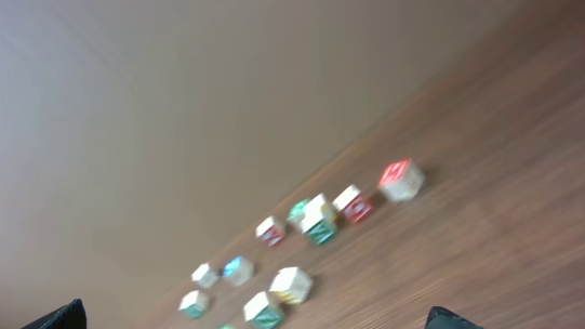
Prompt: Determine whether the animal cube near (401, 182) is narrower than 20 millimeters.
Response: No.

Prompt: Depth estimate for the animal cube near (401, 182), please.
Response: ~381 millimeters.

